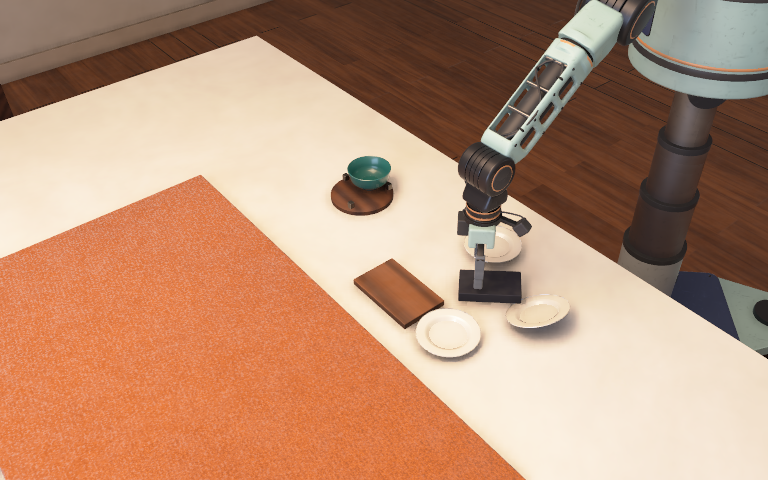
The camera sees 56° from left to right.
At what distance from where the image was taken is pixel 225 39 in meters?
4.07

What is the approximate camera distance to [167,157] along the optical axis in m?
1.81

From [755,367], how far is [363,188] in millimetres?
859

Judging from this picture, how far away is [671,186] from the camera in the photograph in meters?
1.76

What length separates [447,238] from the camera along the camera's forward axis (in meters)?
1.55

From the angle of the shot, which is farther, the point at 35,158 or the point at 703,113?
the point at 35,158

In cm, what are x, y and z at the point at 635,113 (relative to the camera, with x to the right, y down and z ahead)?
(116.5, -58.6, 337.4)

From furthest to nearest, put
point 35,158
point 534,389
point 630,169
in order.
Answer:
point 630,169 > point 35,158 > point 534,389

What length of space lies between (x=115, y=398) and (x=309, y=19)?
11.116ft

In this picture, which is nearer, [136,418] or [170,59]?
[136,418]

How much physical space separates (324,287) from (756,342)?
1.28m

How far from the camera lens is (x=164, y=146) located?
185.3 centimetres

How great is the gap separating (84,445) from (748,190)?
8.720 ft

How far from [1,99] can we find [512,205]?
1.85 m

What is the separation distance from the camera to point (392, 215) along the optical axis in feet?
5.31

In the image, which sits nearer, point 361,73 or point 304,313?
point 304,313

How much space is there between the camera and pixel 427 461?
3.707 ft

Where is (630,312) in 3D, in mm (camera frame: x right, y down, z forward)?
(467, 137, 1380)

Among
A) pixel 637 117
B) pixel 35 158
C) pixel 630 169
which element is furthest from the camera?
pixel 637 117

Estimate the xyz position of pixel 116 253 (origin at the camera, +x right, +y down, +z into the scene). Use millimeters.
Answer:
(-558, 28, 1520)

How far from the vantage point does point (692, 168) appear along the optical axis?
1.73 meters

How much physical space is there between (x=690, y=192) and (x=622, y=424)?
0.81 m

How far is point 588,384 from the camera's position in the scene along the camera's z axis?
1.25 metres
